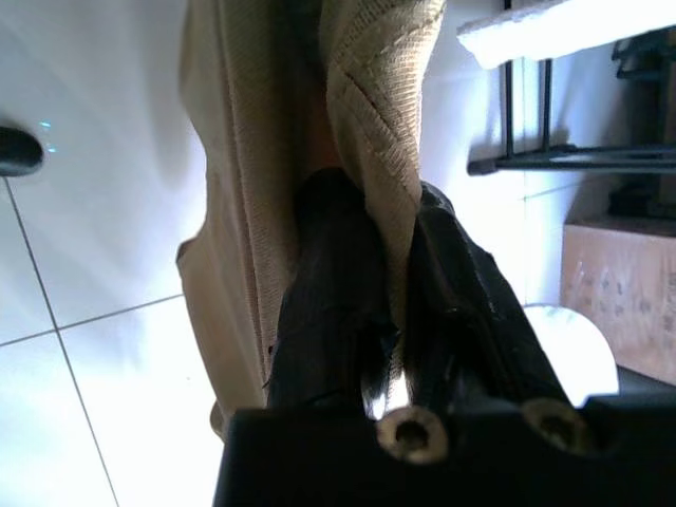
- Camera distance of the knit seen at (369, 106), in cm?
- Roughly 6.3 centimeters.
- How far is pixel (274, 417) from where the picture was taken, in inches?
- Roughly 2.6 inches.
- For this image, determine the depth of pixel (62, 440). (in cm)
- Roughly 67.6 centimeters.
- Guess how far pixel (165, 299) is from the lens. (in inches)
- Roughly 27.4 inches.
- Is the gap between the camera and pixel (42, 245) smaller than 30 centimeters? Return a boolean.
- False
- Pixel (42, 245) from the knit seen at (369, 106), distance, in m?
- Roughly 0.697 meters.
